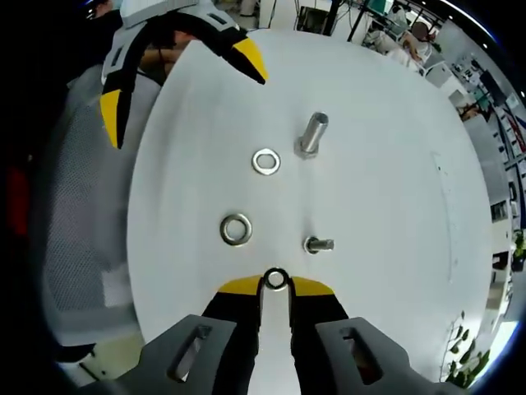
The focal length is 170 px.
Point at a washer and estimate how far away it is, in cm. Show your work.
Location: (267, 172)
Edge pixels: (251, 161), (279, 161)
Apparent size = 279 - 251 = 28 px
Real size ~ 3.4 cm
Depth = focal length * real size / apparent size = 170 * 3.4 / 28 = 20.6 cm
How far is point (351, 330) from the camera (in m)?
0.049
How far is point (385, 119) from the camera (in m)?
0.253
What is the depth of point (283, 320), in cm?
16.6
